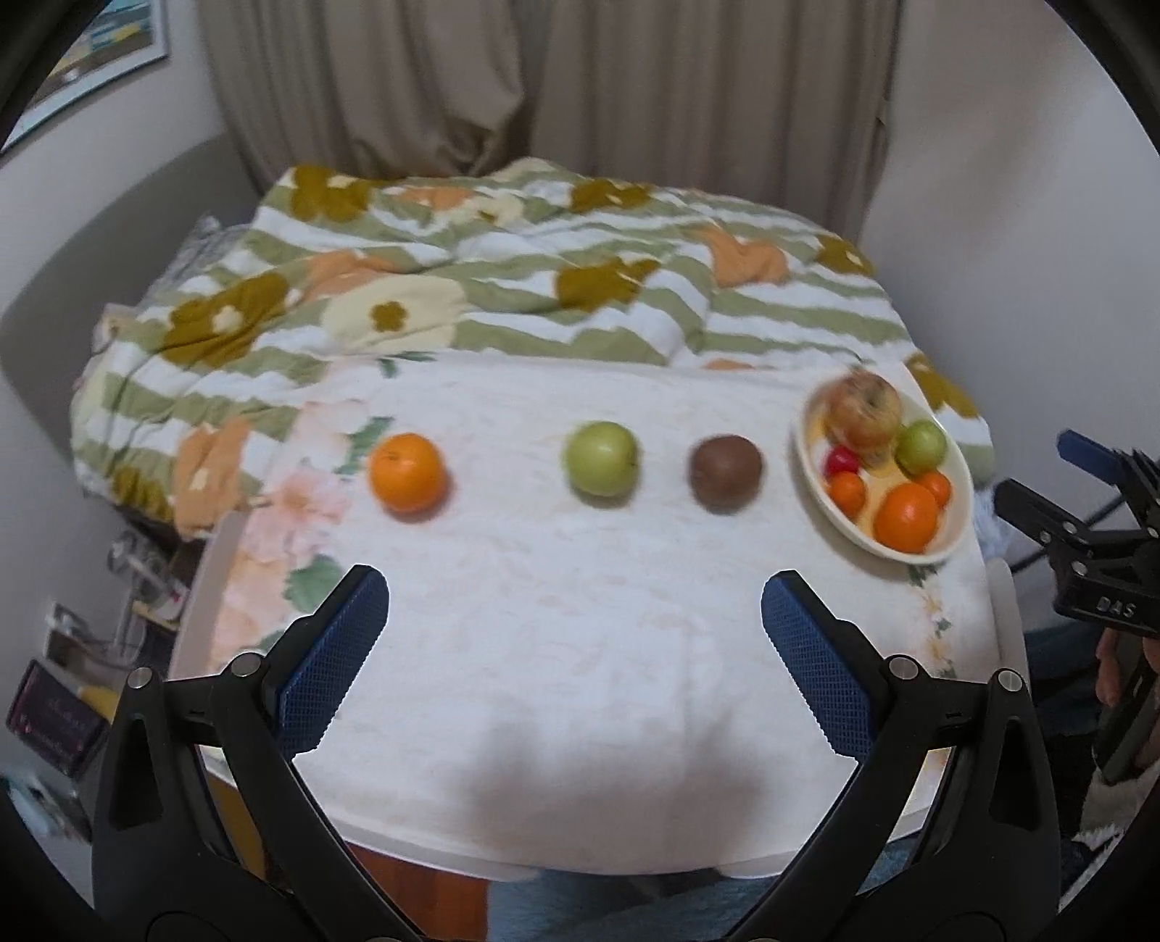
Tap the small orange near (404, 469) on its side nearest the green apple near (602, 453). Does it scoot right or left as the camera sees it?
Left

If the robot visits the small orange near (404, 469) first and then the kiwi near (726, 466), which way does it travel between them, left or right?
Right

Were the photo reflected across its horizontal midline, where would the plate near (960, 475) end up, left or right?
Right

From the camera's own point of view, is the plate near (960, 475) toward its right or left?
Right

